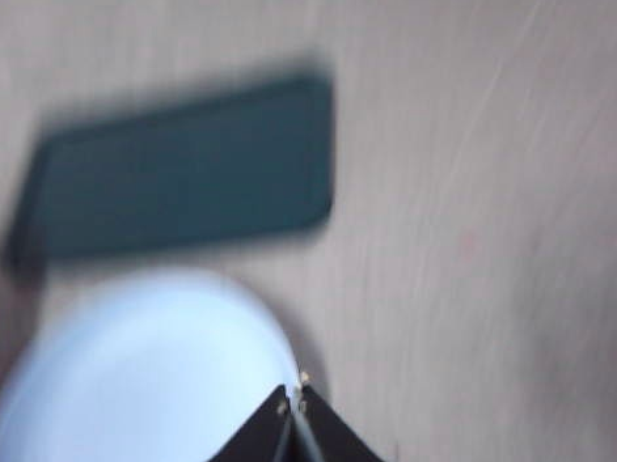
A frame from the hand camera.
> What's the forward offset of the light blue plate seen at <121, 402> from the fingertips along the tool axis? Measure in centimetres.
21.8
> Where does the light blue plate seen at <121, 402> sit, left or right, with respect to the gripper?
left
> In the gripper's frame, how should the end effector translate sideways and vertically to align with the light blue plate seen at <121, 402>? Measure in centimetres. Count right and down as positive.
-10.9, 13.2
